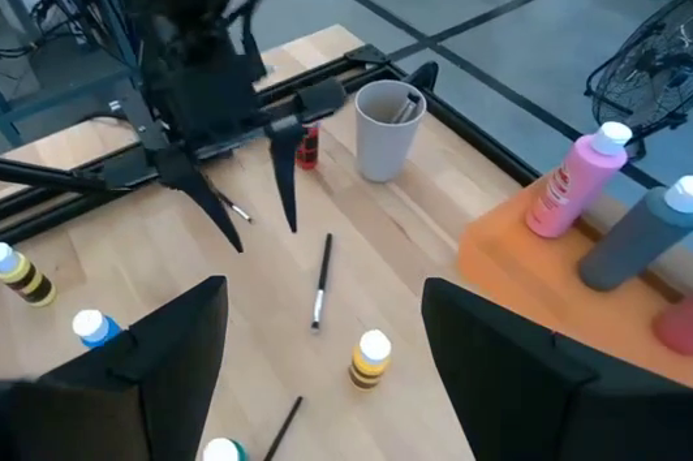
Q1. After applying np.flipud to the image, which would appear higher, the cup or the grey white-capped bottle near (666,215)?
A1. The grey white-capped bottle

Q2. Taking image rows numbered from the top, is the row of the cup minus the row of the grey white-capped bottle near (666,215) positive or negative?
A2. Negative

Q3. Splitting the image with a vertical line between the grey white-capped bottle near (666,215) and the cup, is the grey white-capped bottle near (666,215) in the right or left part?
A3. Right

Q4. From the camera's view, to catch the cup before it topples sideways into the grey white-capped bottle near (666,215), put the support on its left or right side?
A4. Right

